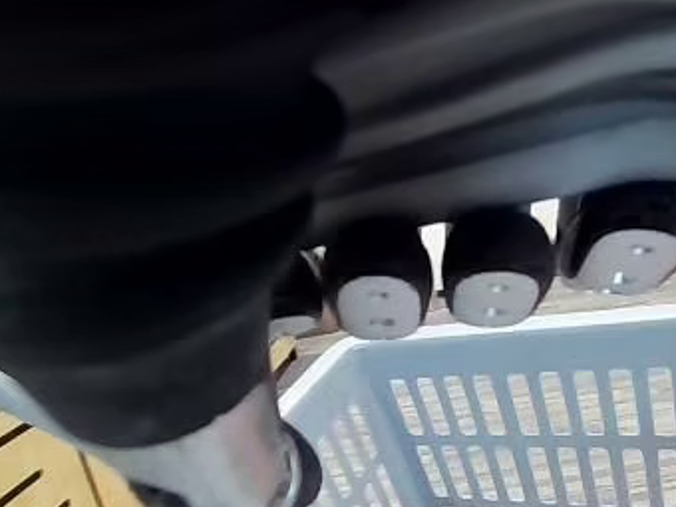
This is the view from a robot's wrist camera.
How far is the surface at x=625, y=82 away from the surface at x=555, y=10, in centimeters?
About 1.2 centimeters apart.
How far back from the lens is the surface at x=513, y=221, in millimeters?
Depth: 85 millimeters.
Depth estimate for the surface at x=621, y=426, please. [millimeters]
Close to 257 millimeters.
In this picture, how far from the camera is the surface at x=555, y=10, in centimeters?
Roughly 7.1 centimeters.
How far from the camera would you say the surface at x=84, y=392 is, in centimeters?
I'd say 6.5 centimeters.
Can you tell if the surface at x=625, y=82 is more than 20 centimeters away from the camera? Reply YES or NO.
NO
